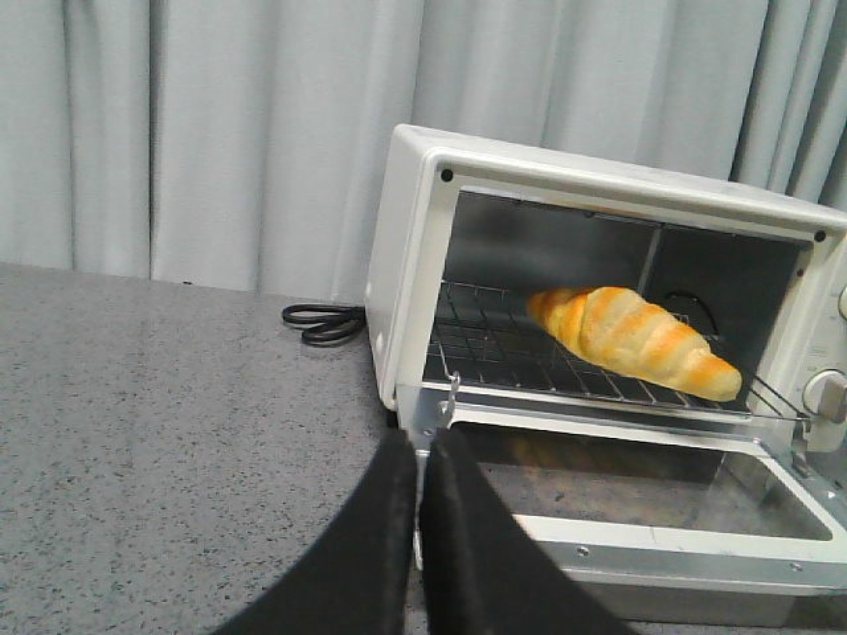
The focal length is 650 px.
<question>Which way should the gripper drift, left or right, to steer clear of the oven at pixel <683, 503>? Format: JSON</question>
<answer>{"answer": "left"}</answer>
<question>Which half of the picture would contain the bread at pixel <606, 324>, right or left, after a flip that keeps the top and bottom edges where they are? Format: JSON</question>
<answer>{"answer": "left"}</answer>
